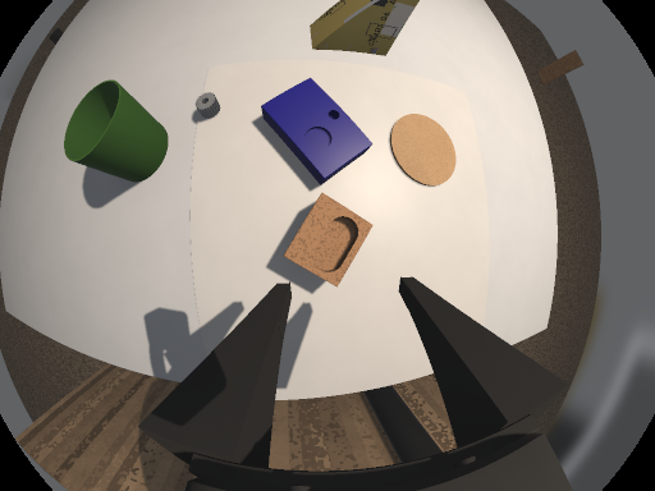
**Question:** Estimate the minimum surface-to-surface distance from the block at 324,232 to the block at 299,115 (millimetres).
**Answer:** about 17 mm

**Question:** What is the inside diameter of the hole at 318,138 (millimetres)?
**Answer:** about 26 mm

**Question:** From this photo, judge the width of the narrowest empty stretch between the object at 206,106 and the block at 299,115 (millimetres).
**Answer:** about 55 mm

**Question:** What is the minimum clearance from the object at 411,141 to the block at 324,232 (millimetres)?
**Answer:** about 86 mm

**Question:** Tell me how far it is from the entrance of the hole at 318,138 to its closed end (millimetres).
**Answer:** about 4 mm

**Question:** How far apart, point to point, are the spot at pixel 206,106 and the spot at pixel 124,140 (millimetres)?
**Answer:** about 94 mm

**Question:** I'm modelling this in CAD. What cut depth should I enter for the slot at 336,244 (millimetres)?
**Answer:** about 12 mm

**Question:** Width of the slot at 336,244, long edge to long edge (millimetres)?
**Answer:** about 26 mm

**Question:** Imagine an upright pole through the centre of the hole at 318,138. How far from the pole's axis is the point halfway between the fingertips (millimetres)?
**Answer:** about 123 mm

